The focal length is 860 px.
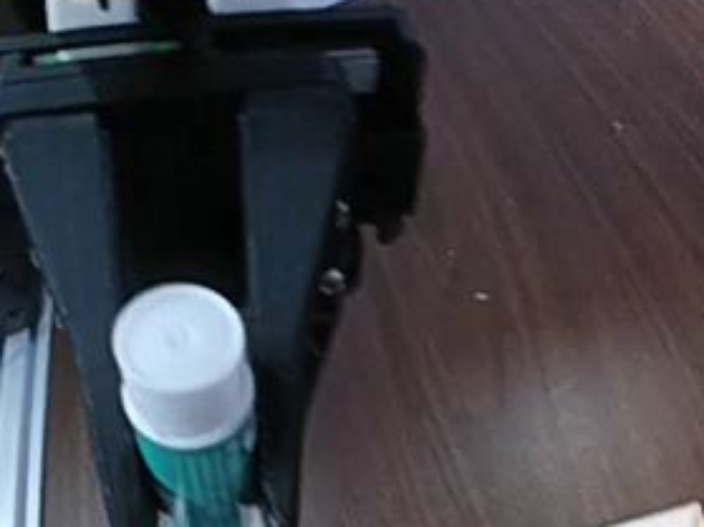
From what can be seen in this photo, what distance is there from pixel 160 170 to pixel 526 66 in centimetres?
47.6

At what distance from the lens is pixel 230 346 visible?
114 mm

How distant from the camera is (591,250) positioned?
472 mm

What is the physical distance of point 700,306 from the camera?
1.396 feet

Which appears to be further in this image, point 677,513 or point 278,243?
point 677,513

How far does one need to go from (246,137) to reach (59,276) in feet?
0.13

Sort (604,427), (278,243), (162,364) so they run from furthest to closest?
(604,427) > (278,243) > (162,364)

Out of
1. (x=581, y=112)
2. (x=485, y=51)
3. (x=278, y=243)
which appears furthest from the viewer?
(x=485, y=51)

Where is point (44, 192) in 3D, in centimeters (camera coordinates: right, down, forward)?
(-5.3, -1.2, 14.2)

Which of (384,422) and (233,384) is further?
(384,422)

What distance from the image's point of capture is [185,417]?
11.4 cm

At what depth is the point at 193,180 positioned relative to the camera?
16.7cm

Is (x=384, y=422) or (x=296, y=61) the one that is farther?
(x=384, y=422)

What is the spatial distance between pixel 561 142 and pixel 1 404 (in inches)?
16.24

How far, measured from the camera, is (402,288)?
501 mm

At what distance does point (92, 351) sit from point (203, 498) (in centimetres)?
3.0

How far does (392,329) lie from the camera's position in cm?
48.5

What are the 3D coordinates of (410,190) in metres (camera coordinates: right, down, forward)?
(0.013, -0.017, 0.198)

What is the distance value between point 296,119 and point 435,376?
1.046ft

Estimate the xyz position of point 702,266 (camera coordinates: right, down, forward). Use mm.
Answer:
(191, 1, 440)

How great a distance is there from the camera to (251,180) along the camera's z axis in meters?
0.15

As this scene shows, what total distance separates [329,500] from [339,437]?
0.121ft

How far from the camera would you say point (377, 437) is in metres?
0.44
